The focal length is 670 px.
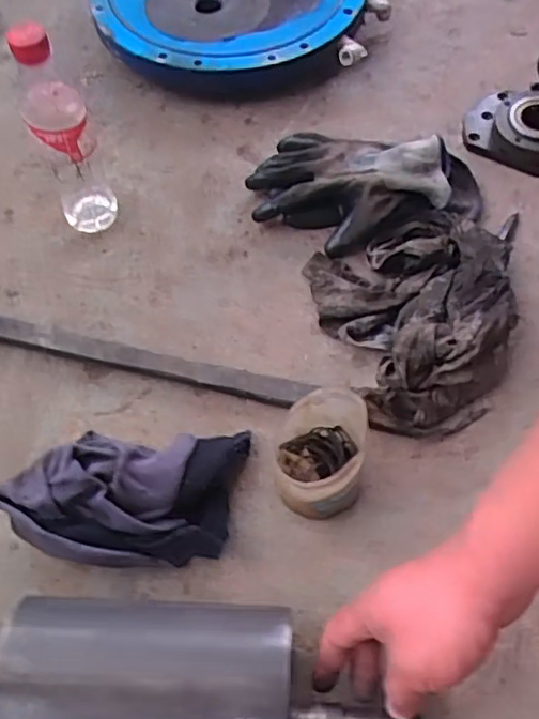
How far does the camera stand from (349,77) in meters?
0.874

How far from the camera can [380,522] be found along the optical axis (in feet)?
1.859

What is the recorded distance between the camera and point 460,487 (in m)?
0.582

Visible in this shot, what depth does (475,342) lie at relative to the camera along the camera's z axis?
0.570m

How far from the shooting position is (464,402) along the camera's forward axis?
24.07 inches

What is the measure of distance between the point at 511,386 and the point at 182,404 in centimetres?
31.5

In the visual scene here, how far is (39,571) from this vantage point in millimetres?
562

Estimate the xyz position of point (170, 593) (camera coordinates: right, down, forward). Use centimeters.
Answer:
(-8.0, 19.0, 54.4)

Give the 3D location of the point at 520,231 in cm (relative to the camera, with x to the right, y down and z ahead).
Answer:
(27.5, -14.0, 72.4)

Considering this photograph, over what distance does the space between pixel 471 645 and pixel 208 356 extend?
37.0 cm

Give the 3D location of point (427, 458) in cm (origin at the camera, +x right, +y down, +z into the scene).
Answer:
(14.2, 8.9, 59.7)

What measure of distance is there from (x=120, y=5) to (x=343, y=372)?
0.628 meters

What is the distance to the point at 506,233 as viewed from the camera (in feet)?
2.362

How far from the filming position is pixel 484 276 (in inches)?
24.59

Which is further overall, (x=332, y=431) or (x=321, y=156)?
(x=321, y=156)

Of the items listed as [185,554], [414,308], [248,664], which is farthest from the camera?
[414,308]

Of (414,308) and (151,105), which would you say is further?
(151,105)

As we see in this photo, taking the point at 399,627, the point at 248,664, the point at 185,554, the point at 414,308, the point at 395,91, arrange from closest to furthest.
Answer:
the point at 399,627 → the point at 248,664 → the point at 185,554 → the point at 414,308 → the point at 395,91

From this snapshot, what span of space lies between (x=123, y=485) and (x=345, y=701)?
0.233 metres

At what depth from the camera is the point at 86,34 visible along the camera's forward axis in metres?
0.985

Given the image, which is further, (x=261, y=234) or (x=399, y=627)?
(x=261, y=234)

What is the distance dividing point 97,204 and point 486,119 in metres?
0.473

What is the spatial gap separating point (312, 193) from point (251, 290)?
0.124 m
